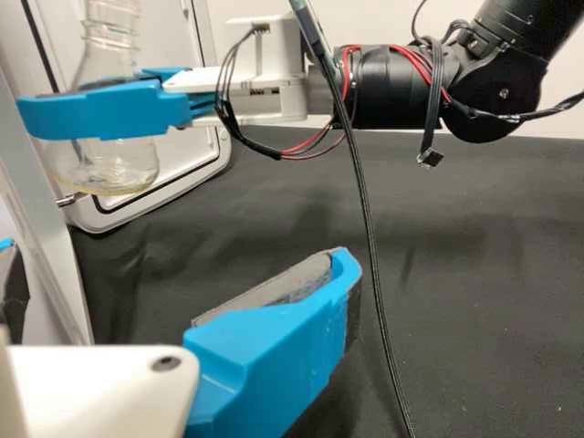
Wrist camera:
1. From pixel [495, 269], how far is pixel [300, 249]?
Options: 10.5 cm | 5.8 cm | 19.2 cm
19.2 cm
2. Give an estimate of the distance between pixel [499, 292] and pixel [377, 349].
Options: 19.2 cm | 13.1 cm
13.1 cm
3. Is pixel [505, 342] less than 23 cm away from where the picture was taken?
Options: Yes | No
No
